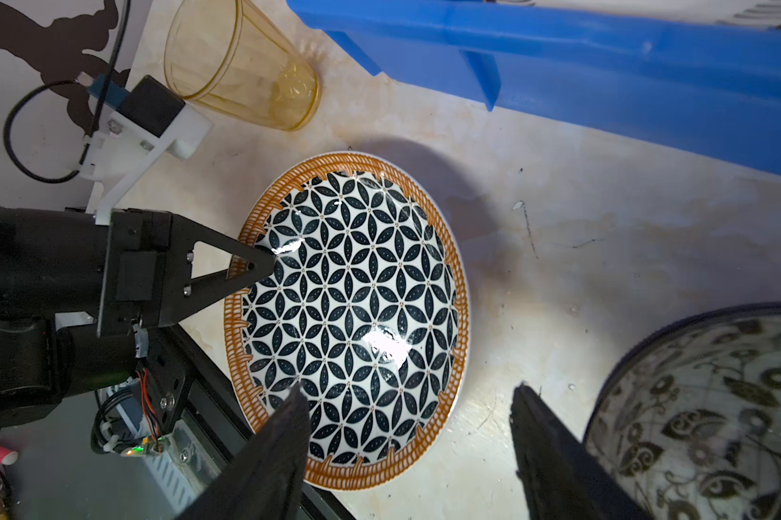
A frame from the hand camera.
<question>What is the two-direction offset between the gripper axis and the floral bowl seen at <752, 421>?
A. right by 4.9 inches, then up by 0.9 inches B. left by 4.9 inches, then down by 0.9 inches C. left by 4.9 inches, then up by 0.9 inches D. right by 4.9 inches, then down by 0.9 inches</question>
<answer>D</answer>
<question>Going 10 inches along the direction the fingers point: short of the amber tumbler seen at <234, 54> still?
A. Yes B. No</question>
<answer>B</answer>
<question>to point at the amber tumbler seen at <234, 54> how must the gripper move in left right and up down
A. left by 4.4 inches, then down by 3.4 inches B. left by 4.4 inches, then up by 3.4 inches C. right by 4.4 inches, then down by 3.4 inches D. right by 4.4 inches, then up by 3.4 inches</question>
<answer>B</answer>
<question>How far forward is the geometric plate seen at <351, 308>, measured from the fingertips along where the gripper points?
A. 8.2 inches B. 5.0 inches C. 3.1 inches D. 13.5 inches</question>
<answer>B</answer>
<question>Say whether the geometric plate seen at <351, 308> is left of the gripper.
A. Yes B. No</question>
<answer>A</answer>
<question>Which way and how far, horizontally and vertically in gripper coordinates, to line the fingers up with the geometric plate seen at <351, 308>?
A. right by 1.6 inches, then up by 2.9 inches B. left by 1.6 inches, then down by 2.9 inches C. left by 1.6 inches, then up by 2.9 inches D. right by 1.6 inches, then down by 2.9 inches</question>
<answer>B</answer>
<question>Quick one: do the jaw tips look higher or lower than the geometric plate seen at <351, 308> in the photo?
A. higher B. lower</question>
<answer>B</answer>
